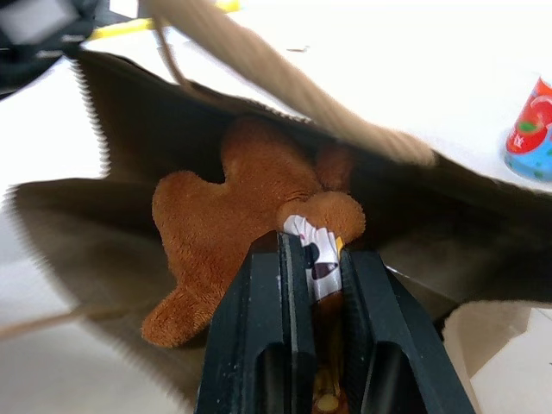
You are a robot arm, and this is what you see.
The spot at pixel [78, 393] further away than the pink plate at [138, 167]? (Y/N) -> I don't see the pink plate anywhere in the frame.
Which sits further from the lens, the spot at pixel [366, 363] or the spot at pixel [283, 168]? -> the spot at pixel [283, 168]
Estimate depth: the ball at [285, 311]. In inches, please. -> I can't answer that: there isn't a ball in the photo.
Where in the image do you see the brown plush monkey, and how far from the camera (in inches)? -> [228, 228], 4 in
